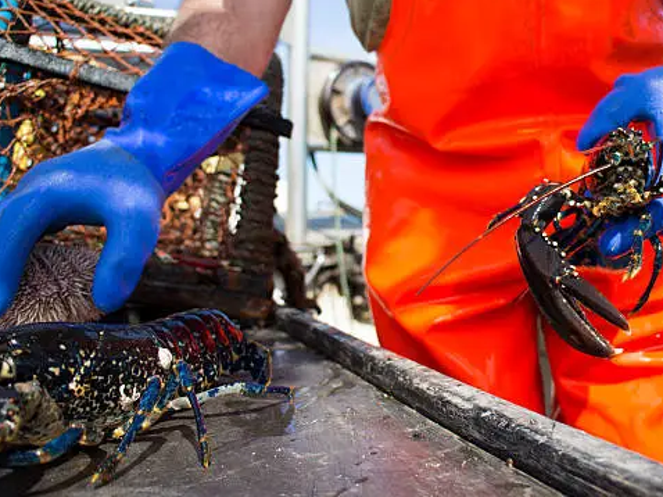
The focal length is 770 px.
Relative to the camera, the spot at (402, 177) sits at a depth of 71.6 centimetres.
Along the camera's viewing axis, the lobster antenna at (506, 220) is 60.6 centimetres out.
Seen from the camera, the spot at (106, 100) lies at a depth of 81.0 centimetres.
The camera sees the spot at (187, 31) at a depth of 74.4 centimetres.
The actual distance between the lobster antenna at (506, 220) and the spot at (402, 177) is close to 14.4 centimetres.
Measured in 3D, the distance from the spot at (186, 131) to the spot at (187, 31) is 11.3 centimetres.
